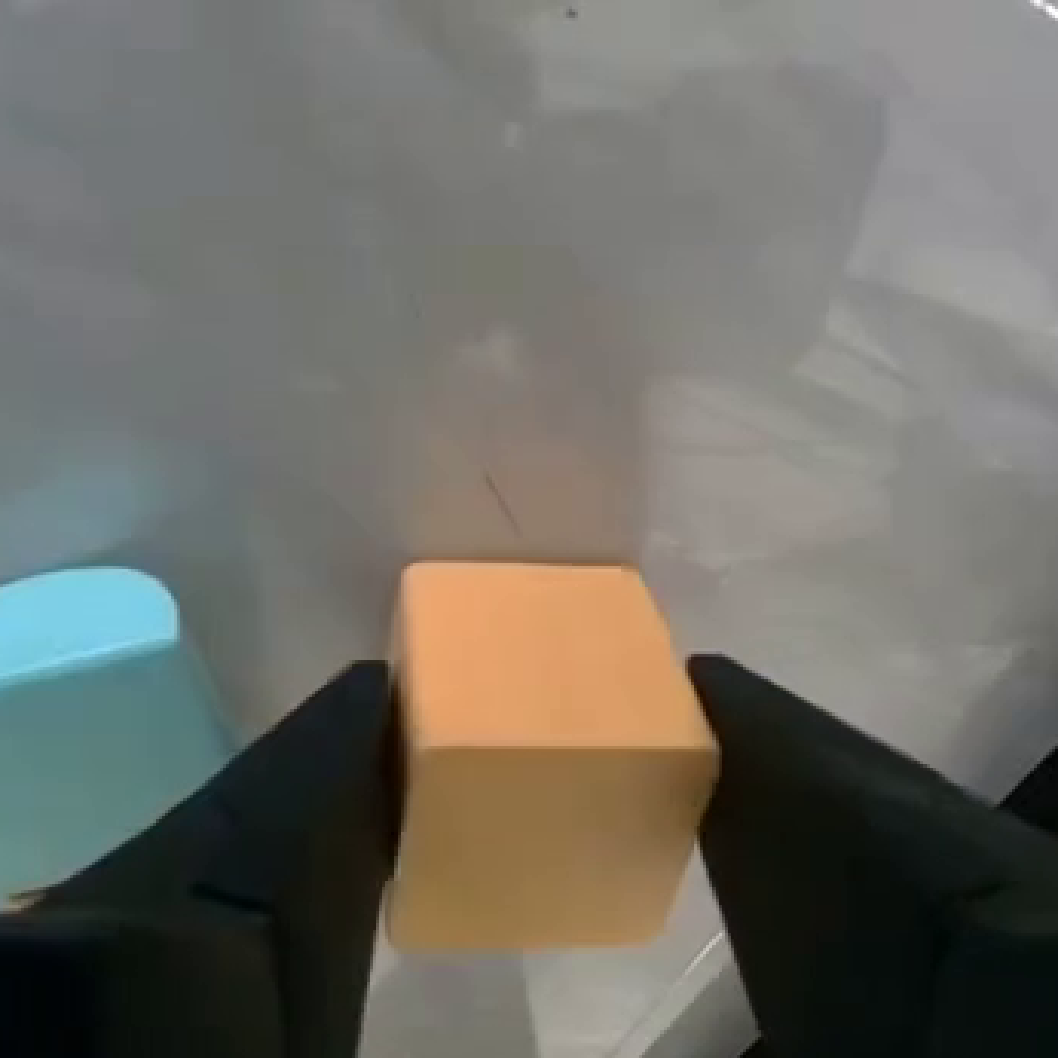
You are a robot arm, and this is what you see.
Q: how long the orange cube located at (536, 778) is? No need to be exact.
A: 42 millimeters
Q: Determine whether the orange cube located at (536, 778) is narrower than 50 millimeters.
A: yep
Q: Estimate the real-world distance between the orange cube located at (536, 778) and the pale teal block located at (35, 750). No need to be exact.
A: 56 millimeters
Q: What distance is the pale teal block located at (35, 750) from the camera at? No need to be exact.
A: 108 millimeters
